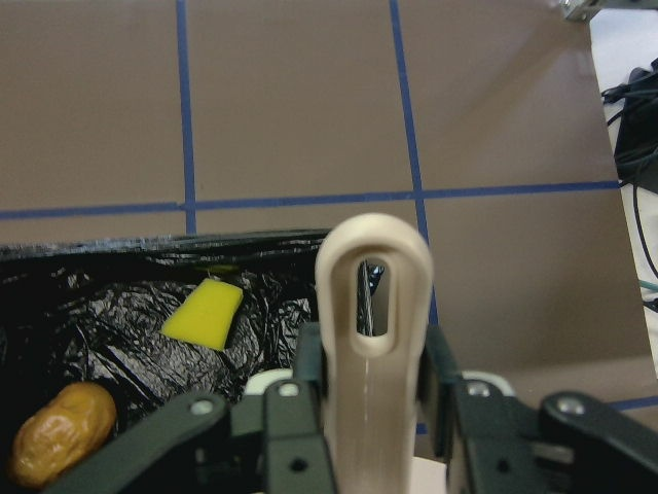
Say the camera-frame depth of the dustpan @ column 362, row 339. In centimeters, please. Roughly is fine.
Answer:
Roughly 14 cm from the viewpoint.
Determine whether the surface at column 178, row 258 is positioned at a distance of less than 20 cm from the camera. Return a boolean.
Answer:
False
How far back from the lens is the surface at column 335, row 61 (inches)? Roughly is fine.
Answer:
About 21 in from the camera.
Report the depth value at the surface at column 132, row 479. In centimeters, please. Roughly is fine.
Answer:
About 8 cm.
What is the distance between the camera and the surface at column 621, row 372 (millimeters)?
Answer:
The surface at column 621, row 372 sits about 499 mm away.
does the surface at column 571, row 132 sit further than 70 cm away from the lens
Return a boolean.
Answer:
False
